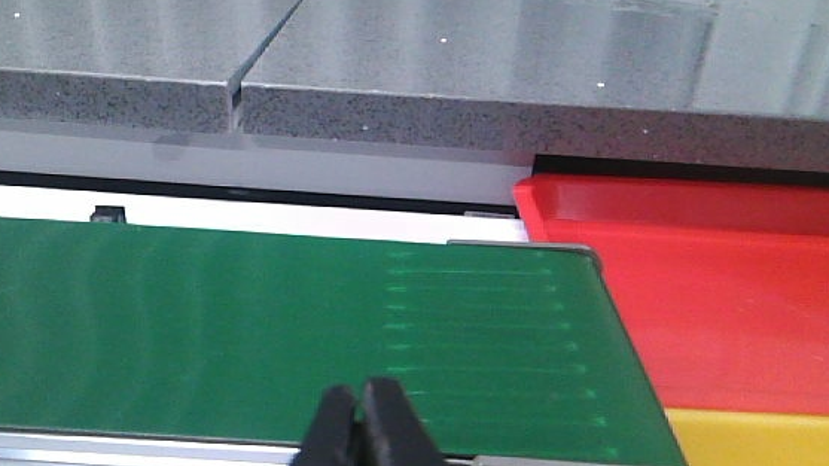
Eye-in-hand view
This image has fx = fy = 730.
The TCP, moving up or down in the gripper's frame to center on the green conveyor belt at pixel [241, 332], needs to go 7.3 centimetres down.
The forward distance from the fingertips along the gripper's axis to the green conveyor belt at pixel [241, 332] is 17.5 centimetres.
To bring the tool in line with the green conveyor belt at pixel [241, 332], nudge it left.
